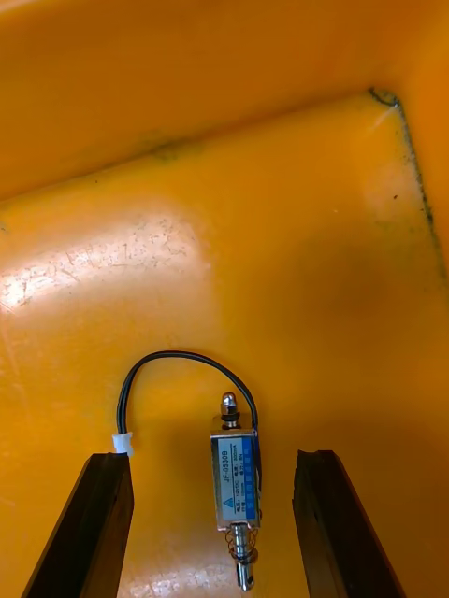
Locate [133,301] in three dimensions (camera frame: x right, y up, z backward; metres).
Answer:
(-0.029, -0.004, -0.128)

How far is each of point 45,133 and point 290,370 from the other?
0.343 feet

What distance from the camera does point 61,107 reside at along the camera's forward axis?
0.09m

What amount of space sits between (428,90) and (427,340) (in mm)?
79

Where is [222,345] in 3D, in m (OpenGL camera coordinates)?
(0.002, -0.019, -0.127)

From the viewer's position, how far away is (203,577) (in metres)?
0.13

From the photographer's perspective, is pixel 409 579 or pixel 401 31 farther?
pixel 409 579

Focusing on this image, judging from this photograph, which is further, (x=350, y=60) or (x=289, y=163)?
(x=289, y=163)

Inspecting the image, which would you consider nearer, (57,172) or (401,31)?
(401,31)

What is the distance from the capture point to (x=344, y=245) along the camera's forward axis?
12.4 cm

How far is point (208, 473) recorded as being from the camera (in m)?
0.13

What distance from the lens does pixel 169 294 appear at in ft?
0.42

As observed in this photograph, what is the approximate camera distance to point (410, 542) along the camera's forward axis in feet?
0.41

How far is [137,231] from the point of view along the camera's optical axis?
0.13 meters

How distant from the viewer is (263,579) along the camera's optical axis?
128 mm

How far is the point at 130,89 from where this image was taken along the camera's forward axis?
93mm

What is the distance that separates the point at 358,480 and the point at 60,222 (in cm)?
13.7

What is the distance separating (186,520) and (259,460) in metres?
0.04

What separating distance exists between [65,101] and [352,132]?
0.09 metres

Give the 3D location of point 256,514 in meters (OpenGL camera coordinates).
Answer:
(0.012, -0.068, -0.110)

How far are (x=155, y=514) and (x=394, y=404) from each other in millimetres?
92
